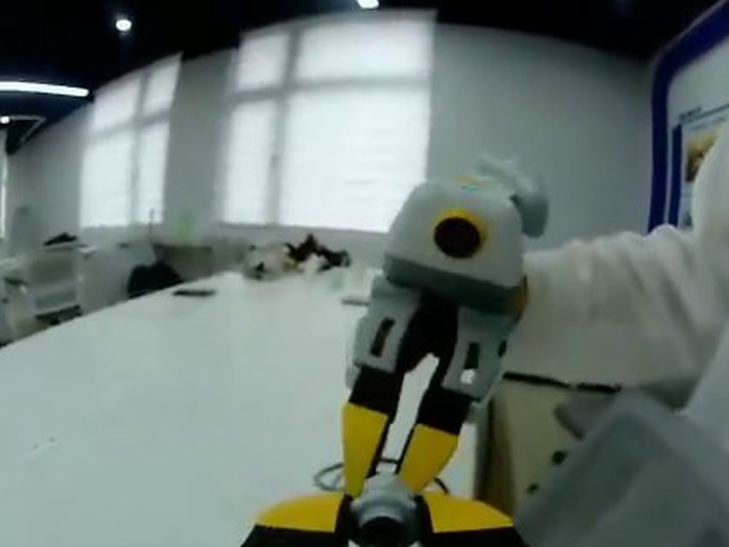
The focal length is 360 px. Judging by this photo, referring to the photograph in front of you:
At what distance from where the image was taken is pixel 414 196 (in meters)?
0.18

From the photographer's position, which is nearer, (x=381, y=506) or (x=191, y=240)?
(x=381, y=506)

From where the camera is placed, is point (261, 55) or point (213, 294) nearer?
point (213, 294)

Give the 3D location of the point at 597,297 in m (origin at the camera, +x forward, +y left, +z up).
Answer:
(0.242, -0.181, -0.012)

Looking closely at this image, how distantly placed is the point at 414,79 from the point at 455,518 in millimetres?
2642

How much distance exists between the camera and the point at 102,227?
3067mm

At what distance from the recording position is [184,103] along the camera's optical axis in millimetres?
2687

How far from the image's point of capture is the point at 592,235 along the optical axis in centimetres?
210.0

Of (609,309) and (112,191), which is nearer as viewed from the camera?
(609,309)

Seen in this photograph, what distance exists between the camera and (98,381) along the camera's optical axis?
0.56 metres

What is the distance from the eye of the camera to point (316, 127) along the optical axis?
8.148ft

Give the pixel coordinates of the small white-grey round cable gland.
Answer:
(385, 513)

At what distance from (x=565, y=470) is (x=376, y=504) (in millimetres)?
230

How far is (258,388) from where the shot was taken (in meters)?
0.62

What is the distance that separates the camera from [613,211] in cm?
202.8

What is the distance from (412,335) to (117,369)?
71.5 centimetres

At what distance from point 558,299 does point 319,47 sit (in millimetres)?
2812

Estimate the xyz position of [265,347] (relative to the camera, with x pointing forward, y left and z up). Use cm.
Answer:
(82.8, 23.8, -17.0)
